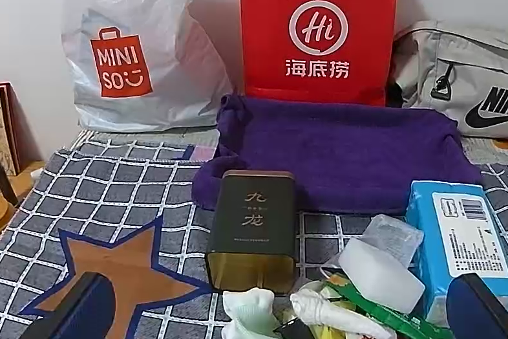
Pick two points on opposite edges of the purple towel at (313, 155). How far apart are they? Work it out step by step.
Actual size ≈ 34.5 cm
Endpoints: (214, 152), (470, 161)
Apparent size = sqrt((470 - 214)^2 + (161 - 152)^2) = 256 px
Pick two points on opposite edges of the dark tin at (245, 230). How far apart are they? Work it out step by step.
Actual size ≈ 7.9 cm
Endpoints: (210, 230), (297, 232)
Apparent size = sqrt((297 - 210)^2 + (232 - 230)^2) = 87 px
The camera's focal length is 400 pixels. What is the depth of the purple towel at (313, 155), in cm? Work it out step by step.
Depth = focal length * actual size / apparent size = 400 * 34.5 / 256 = 53.9 cm
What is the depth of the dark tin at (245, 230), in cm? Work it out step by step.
Depth = focal length * actual size / apparent size = 400 * 7.9 / 87 = 36.3 cm
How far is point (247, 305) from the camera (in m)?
0.292
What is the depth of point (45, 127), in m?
0.795
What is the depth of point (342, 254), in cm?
36.1
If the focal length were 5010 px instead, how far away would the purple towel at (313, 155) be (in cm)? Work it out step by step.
Depth = focal length * actual size / apparent size = 5010 * 34.5 / 256 = 675.2 cm
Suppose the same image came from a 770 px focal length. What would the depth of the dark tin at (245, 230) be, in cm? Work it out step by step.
Depth = focal length * actual size / apparent size = 770 * 7.9 / 87 = 69.9 cm
